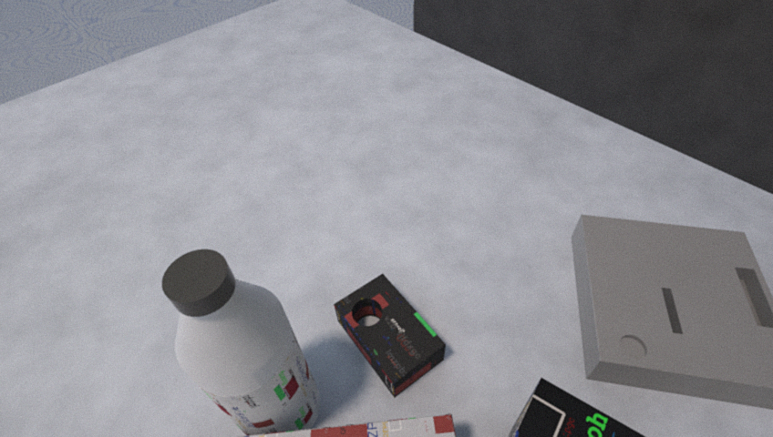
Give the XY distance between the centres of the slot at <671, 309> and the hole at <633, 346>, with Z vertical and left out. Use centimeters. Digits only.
5.0

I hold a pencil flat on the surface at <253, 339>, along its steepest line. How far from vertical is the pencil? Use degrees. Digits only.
26

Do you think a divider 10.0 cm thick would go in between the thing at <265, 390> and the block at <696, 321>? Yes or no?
yes

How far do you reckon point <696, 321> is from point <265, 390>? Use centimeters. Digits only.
31.9

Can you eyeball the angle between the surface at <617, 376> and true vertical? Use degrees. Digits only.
0

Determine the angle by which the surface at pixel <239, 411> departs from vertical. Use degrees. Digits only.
0

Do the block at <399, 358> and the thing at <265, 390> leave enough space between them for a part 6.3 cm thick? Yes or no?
no

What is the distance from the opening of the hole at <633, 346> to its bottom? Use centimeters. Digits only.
0.5

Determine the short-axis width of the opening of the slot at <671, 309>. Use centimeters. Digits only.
0.7

